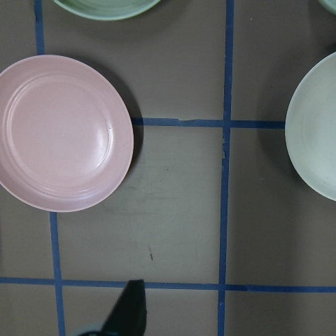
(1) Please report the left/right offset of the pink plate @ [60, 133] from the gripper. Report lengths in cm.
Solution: Maybe 22.7 cm to the left.
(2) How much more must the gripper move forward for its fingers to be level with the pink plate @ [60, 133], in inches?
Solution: 11.3 in along the approach axis.
